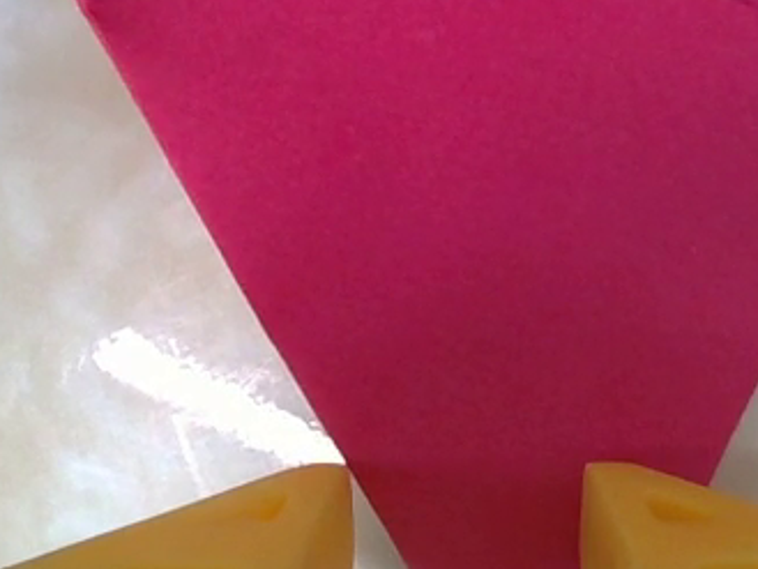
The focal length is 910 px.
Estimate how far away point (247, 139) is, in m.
0.096
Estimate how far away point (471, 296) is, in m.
0.095
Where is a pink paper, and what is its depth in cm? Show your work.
Location: (521, 183)
Opposite edges: (145, 112), (741, 410)
Span in the image = √((741 − 145)² + (410 − 112)²) = 666 px
Actual span ≈ 7.0 cm
Depth = focal length × actual span / span in the image = 910 × 7.0 / 666 = 9.6 cm
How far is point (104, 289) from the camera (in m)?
0.112
